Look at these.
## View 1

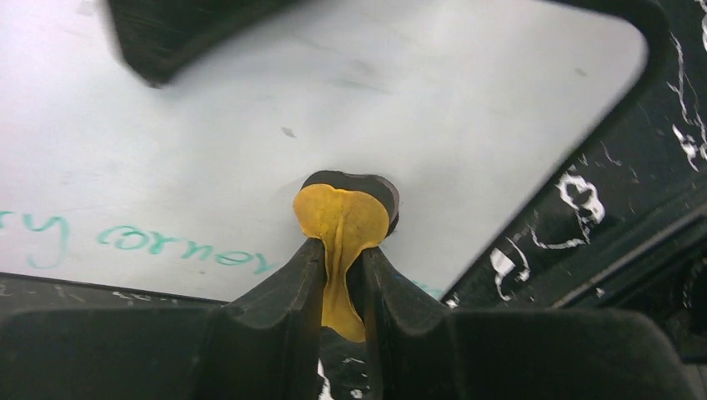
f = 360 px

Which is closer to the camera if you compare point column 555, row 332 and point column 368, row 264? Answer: point column 555, row 332
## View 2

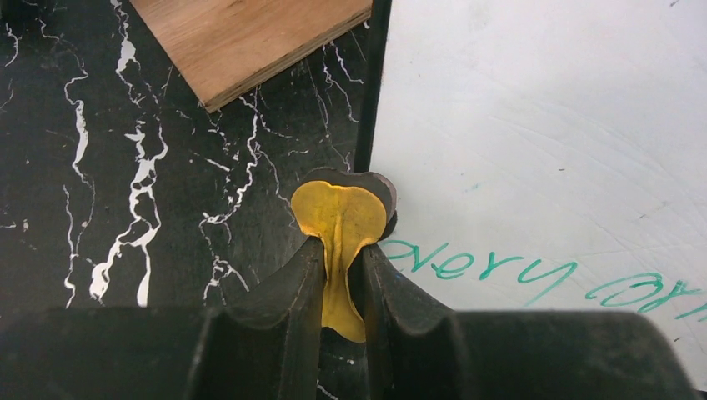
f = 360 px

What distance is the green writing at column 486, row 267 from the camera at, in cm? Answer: around 15.9 cm
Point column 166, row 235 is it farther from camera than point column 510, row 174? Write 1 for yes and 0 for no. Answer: 1
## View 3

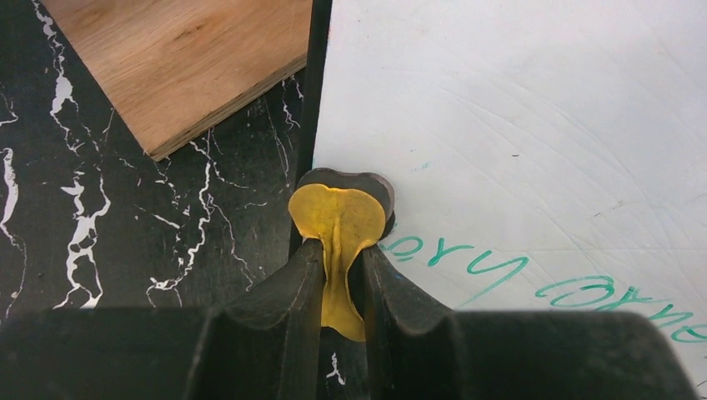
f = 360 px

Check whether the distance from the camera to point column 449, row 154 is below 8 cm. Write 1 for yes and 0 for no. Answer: 0
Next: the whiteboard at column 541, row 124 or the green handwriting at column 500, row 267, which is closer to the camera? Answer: the whiteboard
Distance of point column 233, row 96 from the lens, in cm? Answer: around 22.0 cm
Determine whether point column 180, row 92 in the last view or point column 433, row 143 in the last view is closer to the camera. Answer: point column 433, row 143 in the last view
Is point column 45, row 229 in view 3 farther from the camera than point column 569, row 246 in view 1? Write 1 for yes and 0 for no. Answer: 0
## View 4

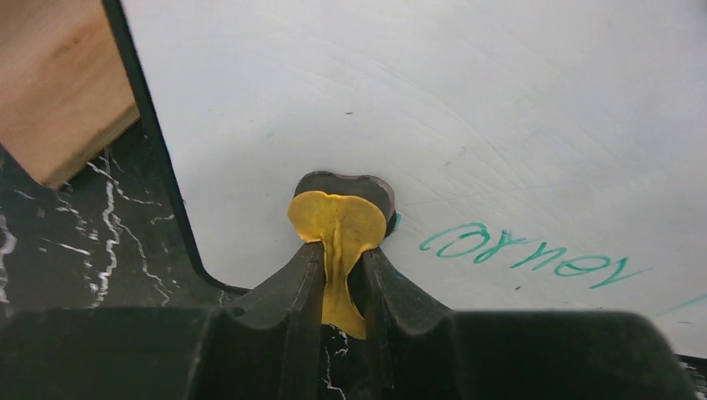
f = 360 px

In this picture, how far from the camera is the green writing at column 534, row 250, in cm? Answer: around 15.0 cm
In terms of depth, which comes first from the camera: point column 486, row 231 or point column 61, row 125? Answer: point column 486, row 231
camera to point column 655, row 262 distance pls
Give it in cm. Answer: around 14.1 cm
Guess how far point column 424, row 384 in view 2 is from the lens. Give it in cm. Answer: around 3.4 cm
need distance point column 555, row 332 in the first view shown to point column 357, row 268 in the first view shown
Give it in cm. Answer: around 9.5 cm
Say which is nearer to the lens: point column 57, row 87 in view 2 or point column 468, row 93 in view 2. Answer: point column 468, row 93 in view 2
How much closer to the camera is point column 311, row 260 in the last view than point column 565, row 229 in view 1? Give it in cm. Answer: 14.3 cm
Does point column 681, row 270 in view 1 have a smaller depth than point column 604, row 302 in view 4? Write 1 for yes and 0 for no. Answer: 0
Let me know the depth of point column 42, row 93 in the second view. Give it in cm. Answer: around 25.1 cm
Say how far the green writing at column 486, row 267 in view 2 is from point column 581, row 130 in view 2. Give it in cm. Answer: around 6.8 cm
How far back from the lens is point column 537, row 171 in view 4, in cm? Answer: around 12.5 cm
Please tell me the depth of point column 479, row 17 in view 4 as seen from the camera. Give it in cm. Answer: around 9.9 cm
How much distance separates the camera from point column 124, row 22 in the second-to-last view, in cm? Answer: around 23.3 cm
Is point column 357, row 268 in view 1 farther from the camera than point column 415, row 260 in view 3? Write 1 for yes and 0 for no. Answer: 0
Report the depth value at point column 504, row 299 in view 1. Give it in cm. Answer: around 25.5 cm
